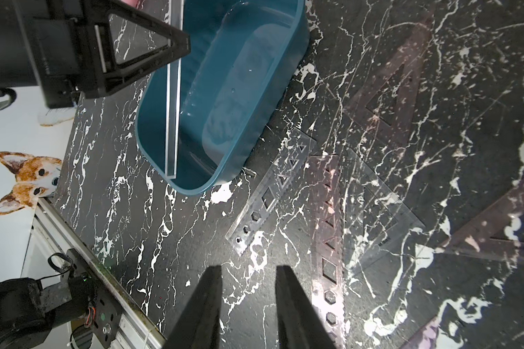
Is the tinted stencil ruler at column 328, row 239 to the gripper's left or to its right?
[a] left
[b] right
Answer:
b
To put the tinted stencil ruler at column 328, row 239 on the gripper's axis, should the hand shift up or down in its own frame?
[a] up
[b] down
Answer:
b
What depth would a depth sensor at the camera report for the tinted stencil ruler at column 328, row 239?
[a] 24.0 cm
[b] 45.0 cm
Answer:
a
